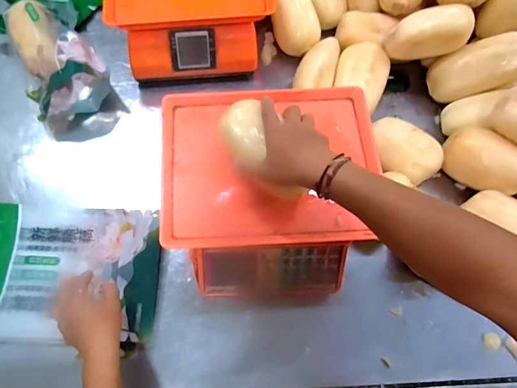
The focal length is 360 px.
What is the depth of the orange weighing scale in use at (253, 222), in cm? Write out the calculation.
Edges: (161, 168), (382, 168)
True size ≈ 33.6 cm
Size in pixels = 382 - 161 = 221 px
Depth = focal length * true size / size in pixels = 360 * 33.6 / 221 = 54.7 cm
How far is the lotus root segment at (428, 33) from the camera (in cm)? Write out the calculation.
Edges: (382, 45), (475, 21)
True size ≈ 15.9 cm
Size in pixels = sqrt((475 - 382)^2 + (45 - 21)^2) = 96 px
Depth = focal length * true size / size in pixels = 360 * 15.9 / 96 = 59.6 cm
